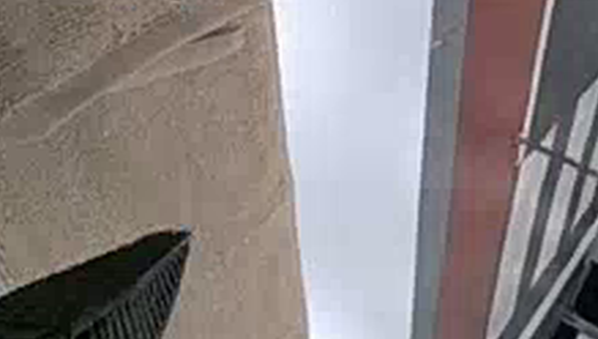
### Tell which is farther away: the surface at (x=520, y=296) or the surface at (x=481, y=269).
surface at (x=520, y=296)

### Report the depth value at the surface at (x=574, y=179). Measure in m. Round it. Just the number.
5.1

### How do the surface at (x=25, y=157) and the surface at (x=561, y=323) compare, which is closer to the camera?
surface at (x=25, y=157)

